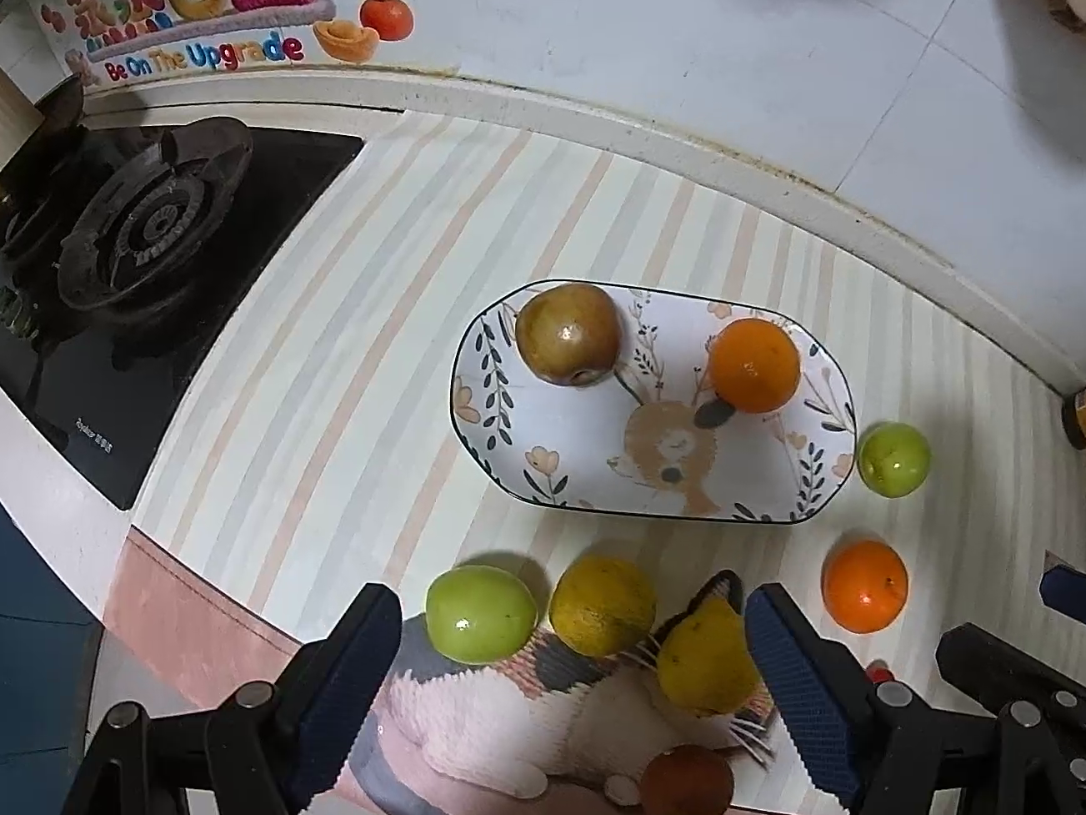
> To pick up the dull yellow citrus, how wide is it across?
0.055 m
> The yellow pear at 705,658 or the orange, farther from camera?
the orange
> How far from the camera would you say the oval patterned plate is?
0.327 m
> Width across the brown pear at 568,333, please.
0.063 m
